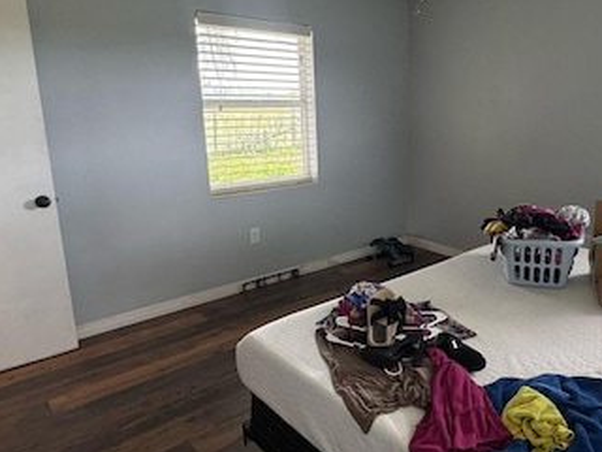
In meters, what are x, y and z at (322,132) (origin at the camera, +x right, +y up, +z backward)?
(0.22, 0.78, -3.91)

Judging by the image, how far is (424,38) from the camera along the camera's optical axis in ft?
13.2

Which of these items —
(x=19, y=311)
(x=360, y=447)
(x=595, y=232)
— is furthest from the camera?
(x=19, y=311)

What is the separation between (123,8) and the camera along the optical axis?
10.0ft

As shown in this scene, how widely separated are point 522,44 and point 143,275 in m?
3.14

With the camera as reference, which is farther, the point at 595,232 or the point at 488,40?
the point at 488,40

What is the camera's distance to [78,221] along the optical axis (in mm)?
3179

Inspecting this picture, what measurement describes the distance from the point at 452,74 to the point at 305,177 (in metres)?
1.54

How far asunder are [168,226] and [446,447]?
272 cm

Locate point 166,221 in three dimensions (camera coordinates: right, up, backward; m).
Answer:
(-0.82, 0.04, -3.46)

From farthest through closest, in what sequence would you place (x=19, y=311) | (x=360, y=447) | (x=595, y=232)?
(x=19, y=311), (x=595, y=232), (x=360, y=447)

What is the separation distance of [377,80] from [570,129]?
175cm

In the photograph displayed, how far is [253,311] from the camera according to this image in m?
3.46

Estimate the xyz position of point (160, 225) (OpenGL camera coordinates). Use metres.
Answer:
(-0.85, 0.02, -3.44)

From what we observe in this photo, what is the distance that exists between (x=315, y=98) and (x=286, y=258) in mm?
1322

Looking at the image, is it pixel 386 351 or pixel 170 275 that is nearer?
pixel 386 351

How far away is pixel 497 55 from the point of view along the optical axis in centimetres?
339

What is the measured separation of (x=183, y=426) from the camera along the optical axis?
2.34 meters

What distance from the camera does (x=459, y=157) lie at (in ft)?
12.8

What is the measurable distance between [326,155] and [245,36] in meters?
1.09

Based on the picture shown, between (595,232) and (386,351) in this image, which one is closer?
(386,351)

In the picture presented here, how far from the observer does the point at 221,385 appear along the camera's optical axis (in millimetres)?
2627

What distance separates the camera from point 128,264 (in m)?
3.38
